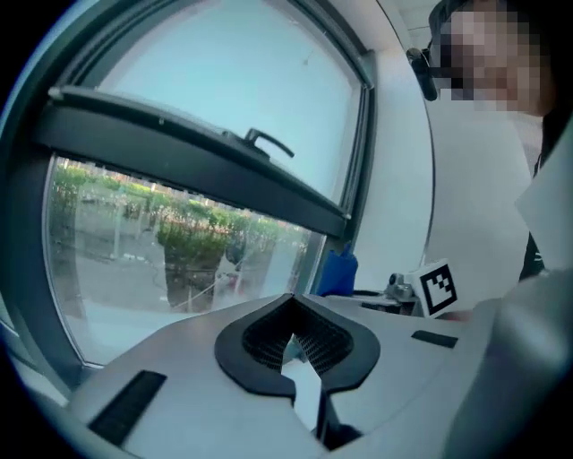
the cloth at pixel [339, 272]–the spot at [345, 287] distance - 24mm
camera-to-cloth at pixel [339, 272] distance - 173mm
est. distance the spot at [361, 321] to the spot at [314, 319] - 29mm
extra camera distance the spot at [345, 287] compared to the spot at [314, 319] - 93mm
